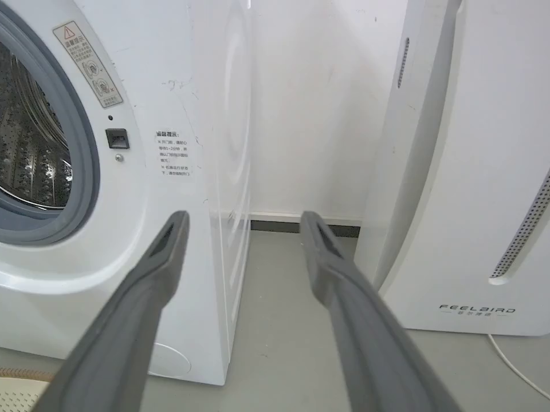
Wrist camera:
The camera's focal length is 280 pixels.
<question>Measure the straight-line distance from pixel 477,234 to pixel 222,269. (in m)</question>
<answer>approximately 0.419 metres</answer>
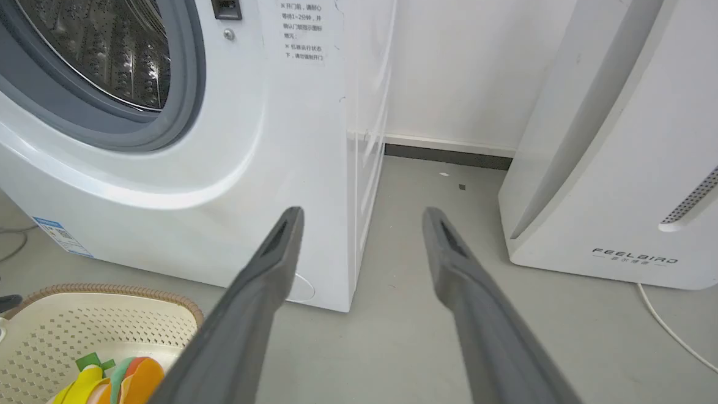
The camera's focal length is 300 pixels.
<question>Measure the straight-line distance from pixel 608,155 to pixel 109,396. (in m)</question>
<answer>approximately 0.728 metres</answer>
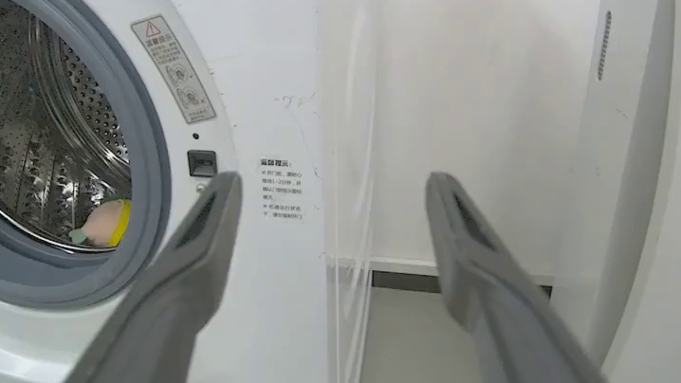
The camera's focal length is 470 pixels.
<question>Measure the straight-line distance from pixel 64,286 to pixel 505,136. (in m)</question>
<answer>approximately 0.691 metres</answer>
